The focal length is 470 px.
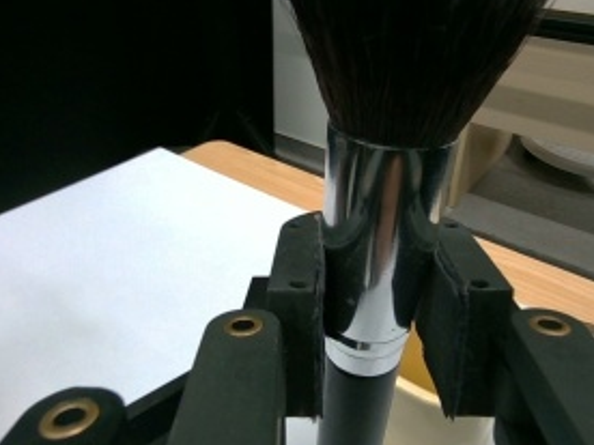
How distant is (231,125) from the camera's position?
65.34 inches

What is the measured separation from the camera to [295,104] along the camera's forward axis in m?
1.821

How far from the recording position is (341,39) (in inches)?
2.45

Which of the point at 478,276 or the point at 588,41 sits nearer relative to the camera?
the point at 478,276

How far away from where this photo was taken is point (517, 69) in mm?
1288

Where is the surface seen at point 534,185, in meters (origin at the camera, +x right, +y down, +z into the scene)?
(0.906, -0.139, 1.713)

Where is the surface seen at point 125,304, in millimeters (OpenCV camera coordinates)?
(-143, 69, 405)

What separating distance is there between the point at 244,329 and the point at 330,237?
2.5cm

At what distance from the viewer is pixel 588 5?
3.140ft

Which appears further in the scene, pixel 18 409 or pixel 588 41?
pixel 588 41

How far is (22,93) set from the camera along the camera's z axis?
1121mm

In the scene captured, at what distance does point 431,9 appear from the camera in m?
0.055

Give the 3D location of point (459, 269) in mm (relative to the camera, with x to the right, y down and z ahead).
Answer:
(28, 8, 78)

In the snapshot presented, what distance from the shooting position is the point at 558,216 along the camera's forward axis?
154.9cm

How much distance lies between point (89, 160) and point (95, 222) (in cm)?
91.7

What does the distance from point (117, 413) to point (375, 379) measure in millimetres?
60

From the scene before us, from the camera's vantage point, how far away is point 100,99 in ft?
4.224

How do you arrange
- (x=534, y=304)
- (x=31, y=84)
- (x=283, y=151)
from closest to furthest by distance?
(x=534, y=304) → (x=31, y=84) → (x=283, y=151)

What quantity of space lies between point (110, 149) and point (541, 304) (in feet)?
4.118

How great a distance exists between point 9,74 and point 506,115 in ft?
4.292

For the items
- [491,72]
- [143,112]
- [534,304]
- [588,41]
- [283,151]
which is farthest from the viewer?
[283,151]

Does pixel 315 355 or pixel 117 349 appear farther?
pixel 117 349
